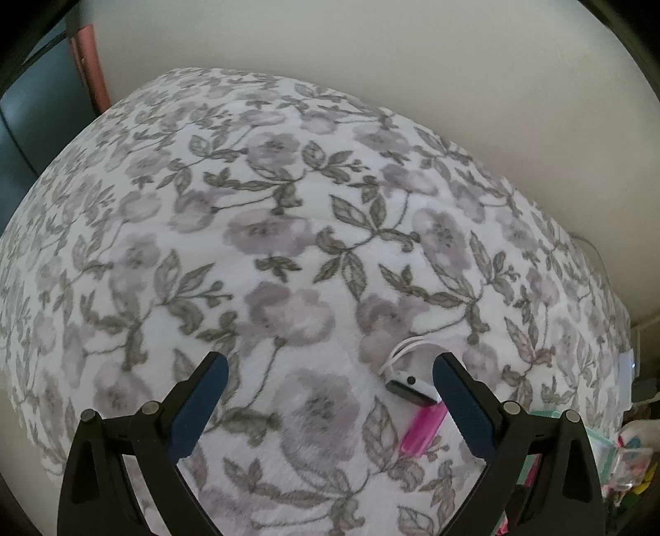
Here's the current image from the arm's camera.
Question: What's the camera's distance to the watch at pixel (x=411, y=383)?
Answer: 14.9 cm

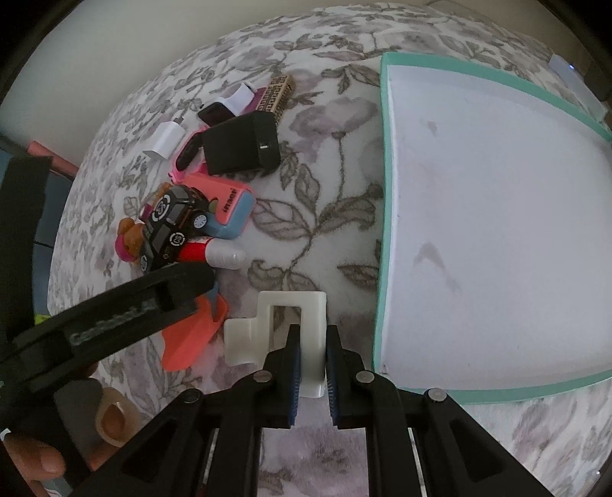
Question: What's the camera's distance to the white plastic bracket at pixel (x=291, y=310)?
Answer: 11.7 cm

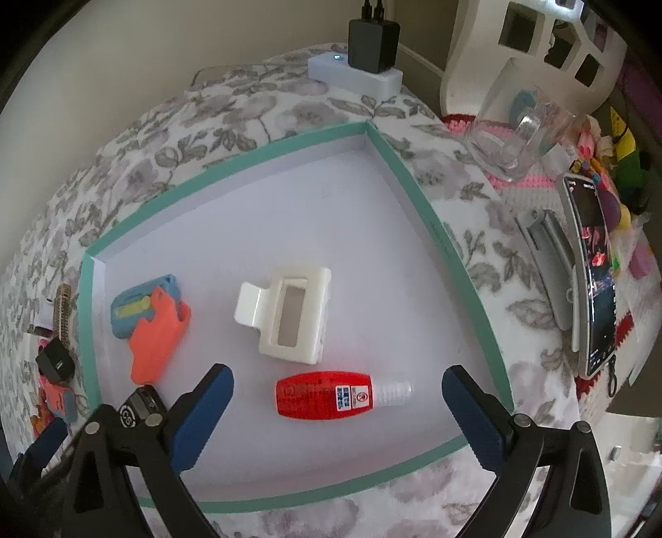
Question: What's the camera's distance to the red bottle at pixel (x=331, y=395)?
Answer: 12.6 cm

